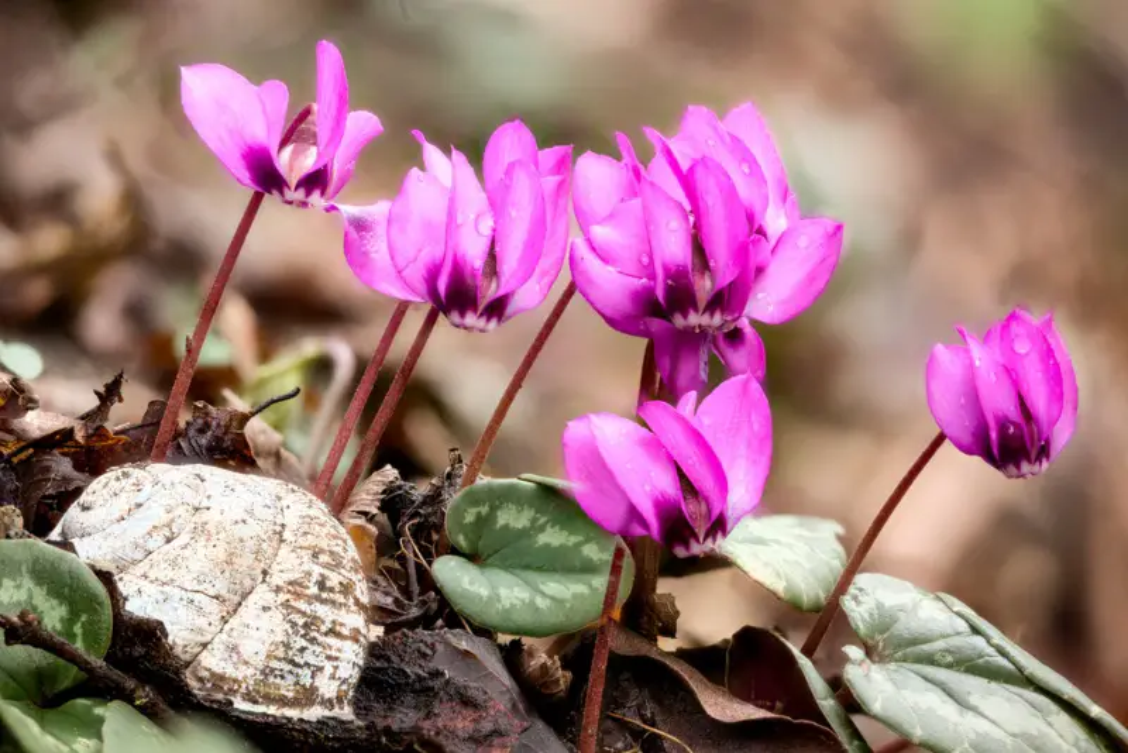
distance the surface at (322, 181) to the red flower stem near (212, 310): 2 cm
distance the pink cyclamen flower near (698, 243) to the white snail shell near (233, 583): 7 cm
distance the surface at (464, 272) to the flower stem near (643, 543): 5 cm
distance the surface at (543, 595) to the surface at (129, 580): 5 cm
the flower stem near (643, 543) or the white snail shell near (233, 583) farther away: the flower stem
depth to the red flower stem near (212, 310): 21 cm
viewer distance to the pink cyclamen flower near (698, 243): 21 cm
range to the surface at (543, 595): 21 cm
